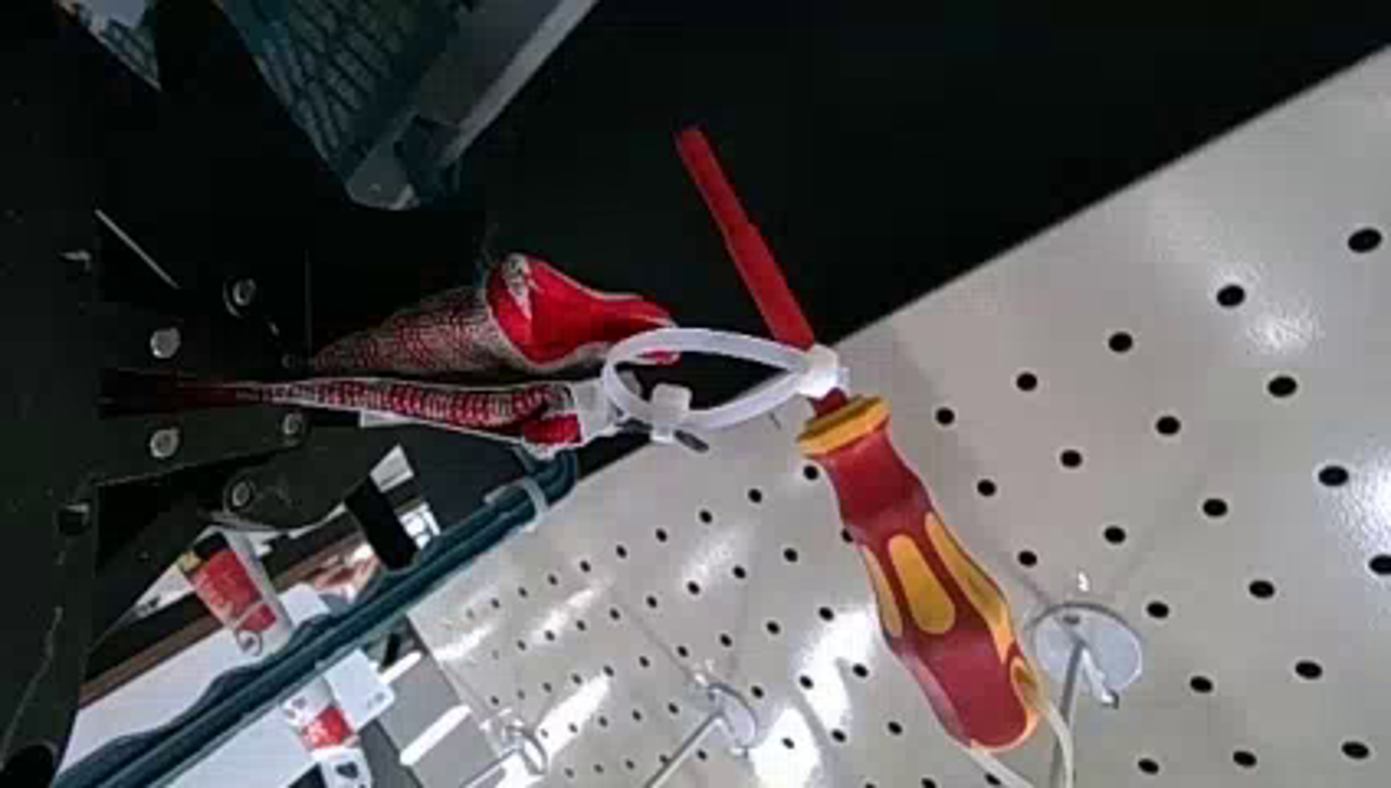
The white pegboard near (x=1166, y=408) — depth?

About 21.0cm from the camera.

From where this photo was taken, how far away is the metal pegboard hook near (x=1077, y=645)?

Depth: 24.3cm.

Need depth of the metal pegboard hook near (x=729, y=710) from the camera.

34.2cm.

